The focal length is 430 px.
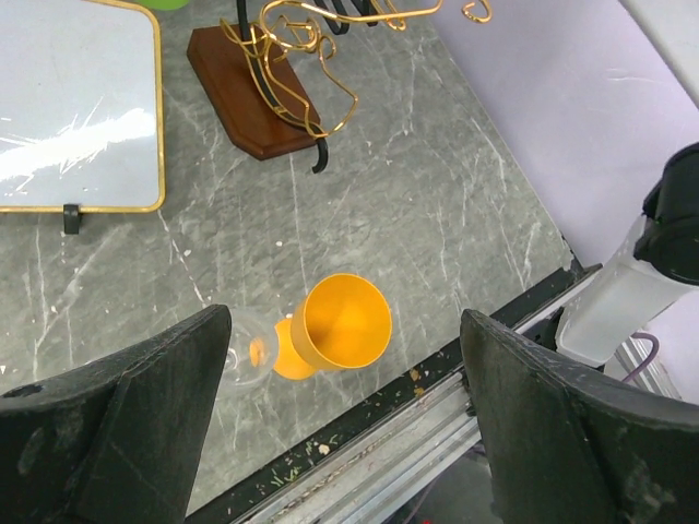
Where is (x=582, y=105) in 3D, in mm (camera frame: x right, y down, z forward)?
(381, -260, 689)

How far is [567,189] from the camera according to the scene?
2.504 ft

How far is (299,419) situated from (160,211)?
0.965ft

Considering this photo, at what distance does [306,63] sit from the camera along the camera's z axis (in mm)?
662

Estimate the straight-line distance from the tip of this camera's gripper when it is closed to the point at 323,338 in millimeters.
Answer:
316

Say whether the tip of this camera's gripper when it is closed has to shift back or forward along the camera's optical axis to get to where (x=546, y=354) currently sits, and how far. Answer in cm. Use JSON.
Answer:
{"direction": "back", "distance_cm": 4.5}

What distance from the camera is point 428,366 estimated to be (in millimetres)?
589

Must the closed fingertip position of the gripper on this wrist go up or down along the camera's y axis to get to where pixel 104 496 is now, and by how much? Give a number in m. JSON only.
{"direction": "down", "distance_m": 0.023}

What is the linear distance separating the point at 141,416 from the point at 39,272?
44.9cm

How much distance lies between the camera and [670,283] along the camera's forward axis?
33.8 cm

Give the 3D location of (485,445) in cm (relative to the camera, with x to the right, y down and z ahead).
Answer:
(4.0, 5.2, 12.3)

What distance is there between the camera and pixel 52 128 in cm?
42.1

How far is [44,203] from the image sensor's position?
1.416 feet

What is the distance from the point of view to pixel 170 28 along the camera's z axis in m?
0.591

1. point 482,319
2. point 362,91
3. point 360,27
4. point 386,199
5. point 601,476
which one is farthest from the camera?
point 360,27

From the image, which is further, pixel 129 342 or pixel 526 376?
pixel 129 342

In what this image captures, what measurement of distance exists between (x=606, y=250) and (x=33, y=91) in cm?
84.6

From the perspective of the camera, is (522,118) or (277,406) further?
(522,118)

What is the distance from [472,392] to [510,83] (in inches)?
30.66

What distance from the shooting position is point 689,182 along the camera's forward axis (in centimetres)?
30.0

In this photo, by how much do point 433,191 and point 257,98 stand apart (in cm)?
29.6

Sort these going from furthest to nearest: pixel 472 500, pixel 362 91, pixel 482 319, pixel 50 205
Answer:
pixel 362 91 → pixel 472 500 → pixel 50 205 → pixel 482 319

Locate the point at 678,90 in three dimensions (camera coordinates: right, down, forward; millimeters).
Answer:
(455, -241, 583)

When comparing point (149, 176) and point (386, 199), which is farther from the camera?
point (386, 199)

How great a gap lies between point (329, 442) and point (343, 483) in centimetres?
4.7

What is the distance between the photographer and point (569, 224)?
0.787 meters

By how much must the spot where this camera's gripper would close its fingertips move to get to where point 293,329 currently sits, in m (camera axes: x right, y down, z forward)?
(-0.052, 0.041, 0.247)
